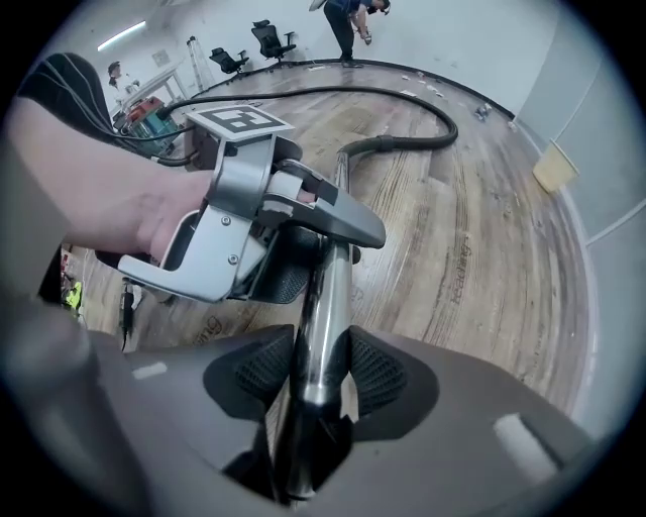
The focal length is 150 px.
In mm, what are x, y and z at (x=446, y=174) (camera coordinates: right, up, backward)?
(362, 229, -339)

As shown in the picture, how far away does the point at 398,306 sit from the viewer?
0.739 feet

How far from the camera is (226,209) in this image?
2.99 inches

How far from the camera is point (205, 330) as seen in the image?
0.23m

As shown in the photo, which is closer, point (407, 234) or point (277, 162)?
point (277, 162)

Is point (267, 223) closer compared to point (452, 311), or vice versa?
point (267, 223)

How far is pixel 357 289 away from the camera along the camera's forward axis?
24.3 cm

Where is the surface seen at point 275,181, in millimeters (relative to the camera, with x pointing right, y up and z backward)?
(-31, 48, -94)

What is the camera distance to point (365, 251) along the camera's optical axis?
10.53 inches

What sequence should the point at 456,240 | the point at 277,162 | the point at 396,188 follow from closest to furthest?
the point at 277,162
the point at 456,240
the point at 396,188

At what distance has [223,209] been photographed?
0.07 m

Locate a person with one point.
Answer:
[349, 19]

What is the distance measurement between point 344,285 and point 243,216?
0.269 feet

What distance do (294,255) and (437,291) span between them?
25.6 centimetres

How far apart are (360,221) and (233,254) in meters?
0.09

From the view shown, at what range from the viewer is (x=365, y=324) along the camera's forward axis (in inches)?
8.65

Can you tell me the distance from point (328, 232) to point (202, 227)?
8.3 centimetres

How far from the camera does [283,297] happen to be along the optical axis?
12.4cm
